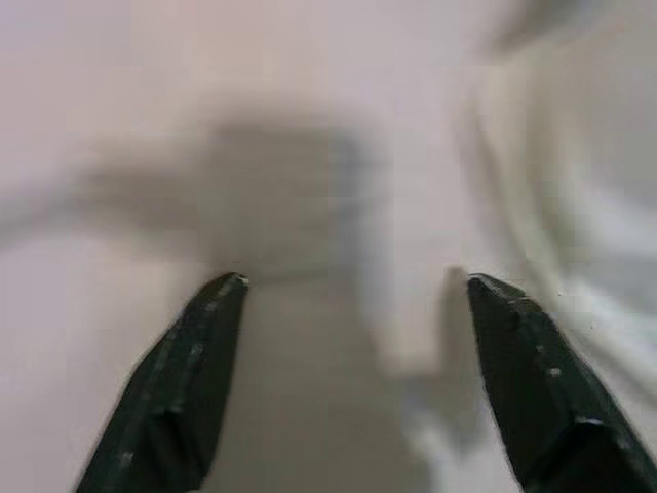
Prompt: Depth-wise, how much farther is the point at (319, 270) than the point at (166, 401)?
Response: 0.044 m

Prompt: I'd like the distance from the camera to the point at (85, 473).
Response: 0.061 m

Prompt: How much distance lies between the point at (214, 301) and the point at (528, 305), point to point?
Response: 0.066 m

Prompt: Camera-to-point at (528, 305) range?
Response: 0.087 m

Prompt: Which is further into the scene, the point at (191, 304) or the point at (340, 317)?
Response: the point at (340, 317)

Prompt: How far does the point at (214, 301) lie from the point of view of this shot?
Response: 0.087 m

